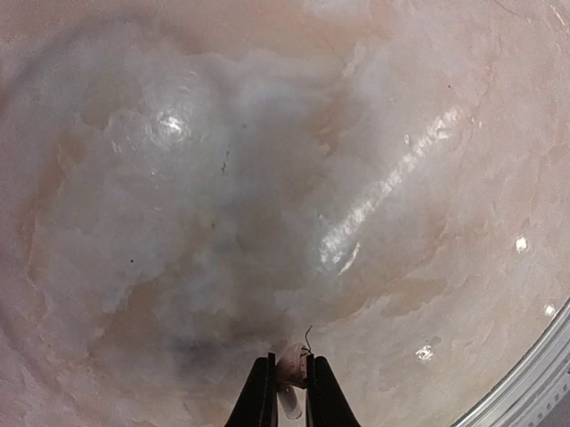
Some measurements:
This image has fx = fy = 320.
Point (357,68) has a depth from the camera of 3.5 inches.
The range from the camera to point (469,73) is 3.7 inches.
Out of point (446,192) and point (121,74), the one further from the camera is point (446,192).
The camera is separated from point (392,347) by 4.6 inches.
